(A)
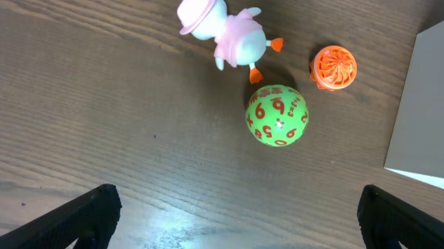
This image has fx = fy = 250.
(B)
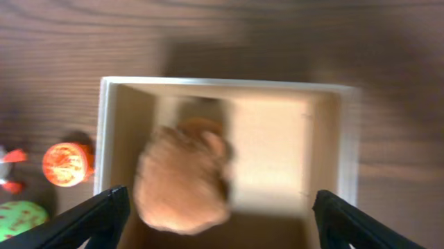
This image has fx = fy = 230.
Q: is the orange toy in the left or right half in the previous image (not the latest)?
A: right
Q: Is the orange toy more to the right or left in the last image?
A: left
